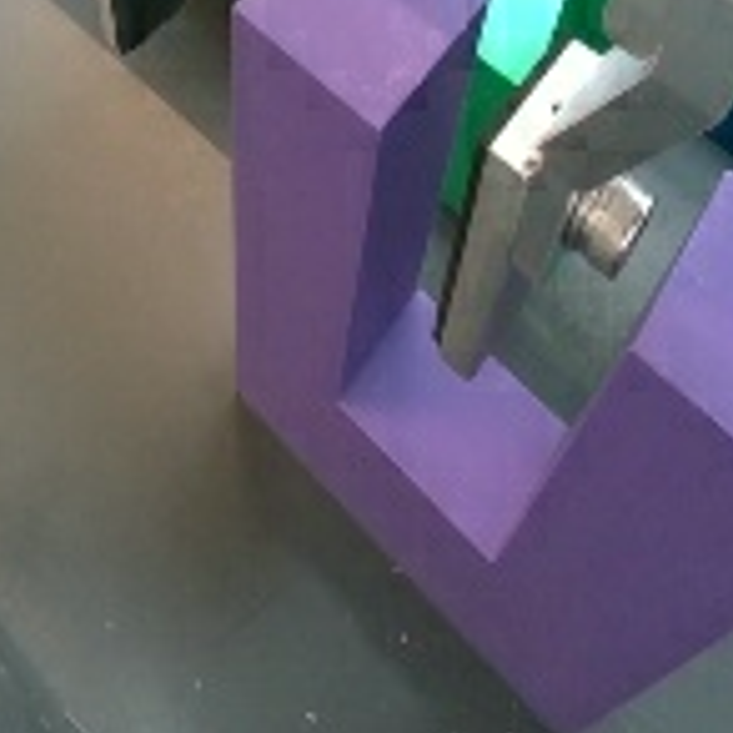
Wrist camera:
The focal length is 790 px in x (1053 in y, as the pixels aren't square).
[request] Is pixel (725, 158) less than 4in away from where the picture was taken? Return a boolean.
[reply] False
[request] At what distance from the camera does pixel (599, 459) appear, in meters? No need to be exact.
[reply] Approx. 0.12m.
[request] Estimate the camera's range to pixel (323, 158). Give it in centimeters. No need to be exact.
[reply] Approx. 13cm.
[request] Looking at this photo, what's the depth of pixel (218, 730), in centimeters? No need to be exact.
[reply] Approx. 18cm.
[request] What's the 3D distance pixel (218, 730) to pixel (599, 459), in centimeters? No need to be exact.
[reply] Approx. 10cm.
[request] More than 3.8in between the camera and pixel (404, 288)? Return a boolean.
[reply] True
